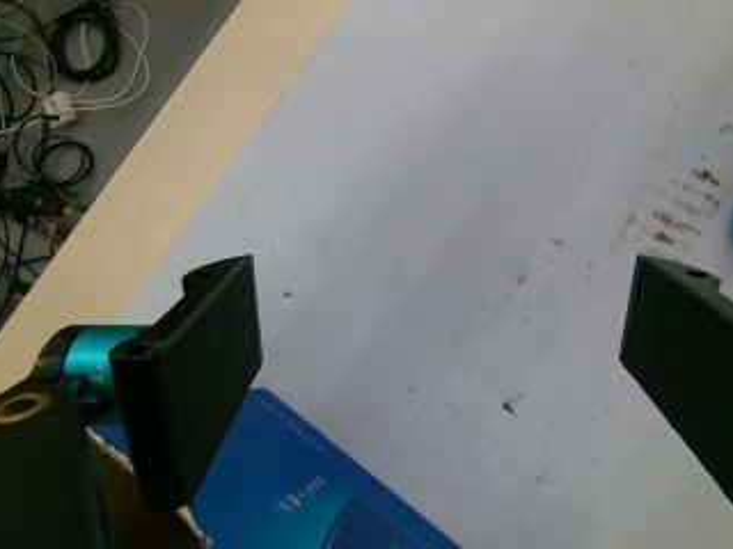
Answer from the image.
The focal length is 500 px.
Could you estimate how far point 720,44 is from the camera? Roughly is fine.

The camera is 291 millimetres from point 720,44.

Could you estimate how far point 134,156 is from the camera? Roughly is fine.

The camera is 400 millimetres from point 134,156.

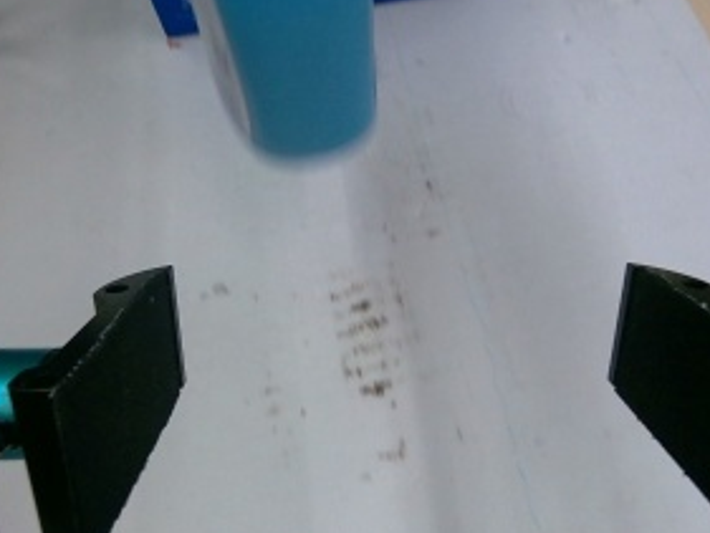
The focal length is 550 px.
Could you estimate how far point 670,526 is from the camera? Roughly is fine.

The camera is 264 millimetres from point 670,526.

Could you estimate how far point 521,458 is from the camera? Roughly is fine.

The camera is 276 millimetres from point 521,458.

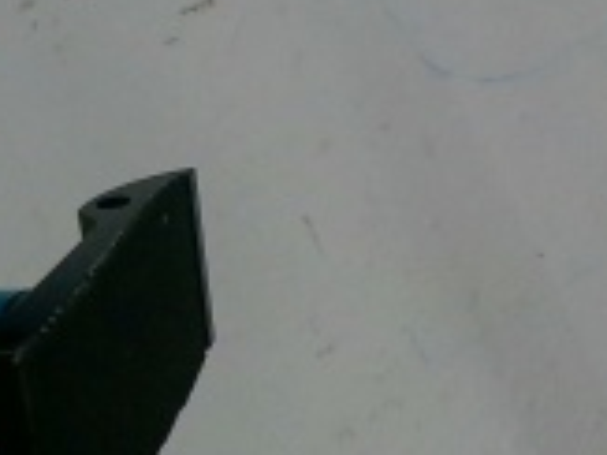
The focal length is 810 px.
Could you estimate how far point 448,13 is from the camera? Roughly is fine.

The camera is 292 millimetres from point 448,13.

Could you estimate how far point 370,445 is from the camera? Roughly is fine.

The camera is 271 millimetres from point 370,445.

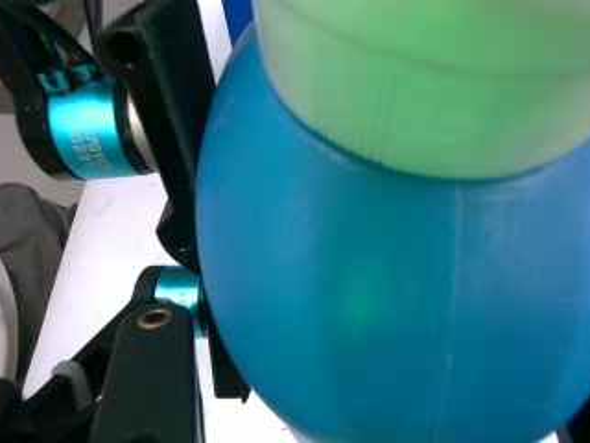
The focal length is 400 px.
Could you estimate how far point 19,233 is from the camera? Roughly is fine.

The camera is 369 millimetres from point 19,233.

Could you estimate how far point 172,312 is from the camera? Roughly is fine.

The camera is 67 millimetres from point 172,312.

